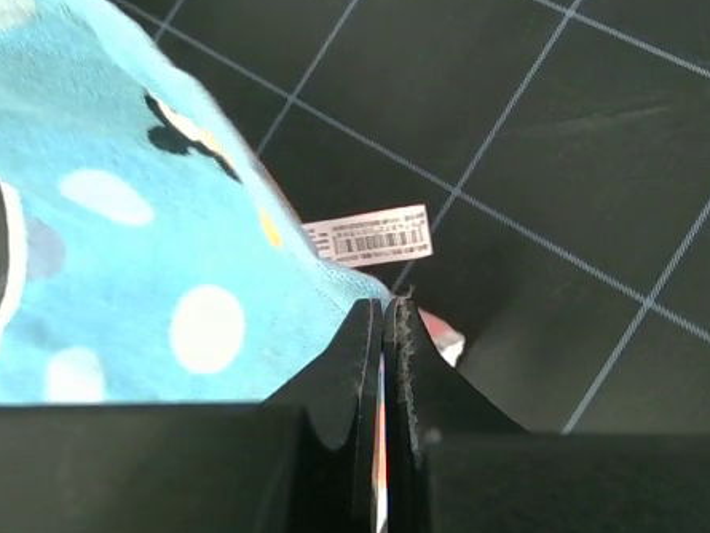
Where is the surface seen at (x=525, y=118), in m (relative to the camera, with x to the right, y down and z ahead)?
(0.085, -0.074, 0.304)

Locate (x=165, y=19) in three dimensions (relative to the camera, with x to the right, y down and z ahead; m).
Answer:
(-0.116, -0.151, 0.384)

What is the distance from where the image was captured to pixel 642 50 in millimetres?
290

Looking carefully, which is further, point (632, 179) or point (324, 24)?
point (324, 24)

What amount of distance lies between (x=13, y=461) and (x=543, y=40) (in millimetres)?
320

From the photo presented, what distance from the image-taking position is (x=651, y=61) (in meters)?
0.29

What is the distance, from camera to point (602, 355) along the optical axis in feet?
0.91

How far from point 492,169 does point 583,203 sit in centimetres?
4.7

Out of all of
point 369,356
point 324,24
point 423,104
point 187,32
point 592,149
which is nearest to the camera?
point 369,356

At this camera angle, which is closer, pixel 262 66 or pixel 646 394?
pixel 646 394

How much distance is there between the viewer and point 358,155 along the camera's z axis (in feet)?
1.08

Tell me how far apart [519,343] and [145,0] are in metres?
0.31

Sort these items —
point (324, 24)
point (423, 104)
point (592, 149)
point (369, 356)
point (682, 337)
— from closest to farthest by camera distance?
point (369, 356)
point (682, 337)
point (592, 149)
point (423, 104)
point (324, 24)

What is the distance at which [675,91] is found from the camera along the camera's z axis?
283 mm

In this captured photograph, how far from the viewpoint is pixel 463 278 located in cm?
30.4

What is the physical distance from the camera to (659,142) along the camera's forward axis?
282 mm

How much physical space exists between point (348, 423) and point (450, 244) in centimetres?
23.3

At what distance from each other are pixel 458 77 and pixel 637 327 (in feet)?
0.50

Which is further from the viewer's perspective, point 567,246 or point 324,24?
point 324,24

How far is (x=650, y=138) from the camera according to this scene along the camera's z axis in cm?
28.4

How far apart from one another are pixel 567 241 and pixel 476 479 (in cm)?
26.8

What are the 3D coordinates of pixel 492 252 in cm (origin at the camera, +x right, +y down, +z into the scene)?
(6.7, -0.7, 30.1)

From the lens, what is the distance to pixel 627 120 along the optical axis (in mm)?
288
